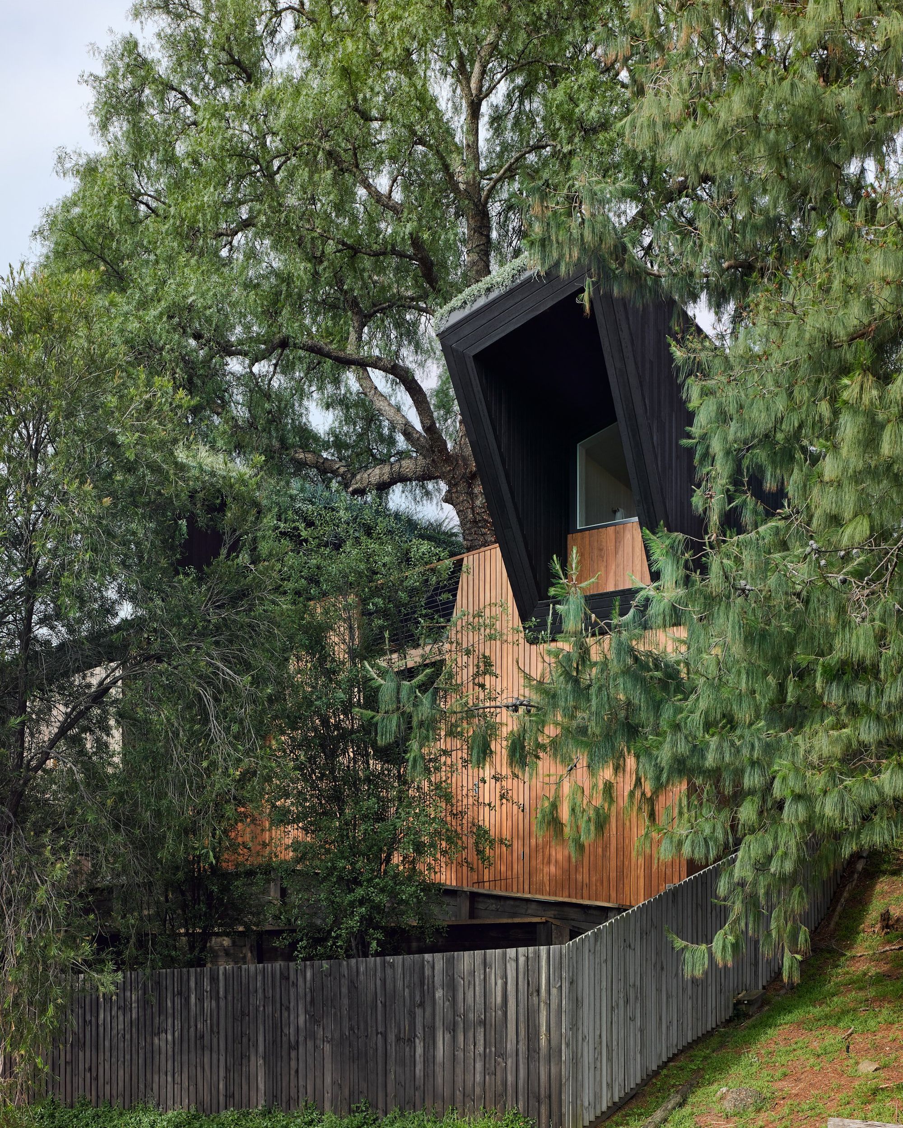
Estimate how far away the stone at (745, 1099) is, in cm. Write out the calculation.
Edge pixels: (721, 1104), (763, 1095)
True size ≈ 31.1 cm
Apparent size = √((763 − 721)² + (1104 − 1095)²) = 43 px
Focal length ≈ 1020 px
Distance from the camera = focal length × true size / apparent size = 1020 × 31.1 / 43 = 737.7 cm
